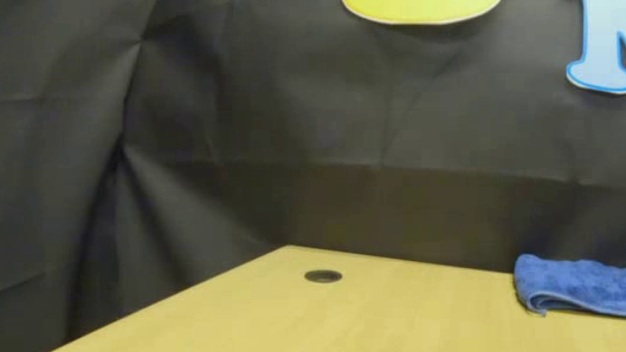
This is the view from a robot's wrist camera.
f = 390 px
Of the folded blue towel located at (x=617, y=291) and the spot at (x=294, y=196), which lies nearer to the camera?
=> the folded blue towel located at (x=617, y=291)
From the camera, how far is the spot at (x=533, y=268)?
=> around 50.5 cm
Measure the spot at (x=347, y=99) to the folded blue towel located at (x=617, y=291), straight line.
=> around 57.6 cm
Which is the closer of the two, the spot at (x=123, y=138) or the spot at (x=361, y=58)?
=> the spot at (x=361, y=58)
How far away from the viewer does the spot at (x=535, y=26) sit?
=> around 55.4 cm
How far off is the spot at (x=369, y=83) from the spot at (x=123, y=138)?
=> around 59.8 cm
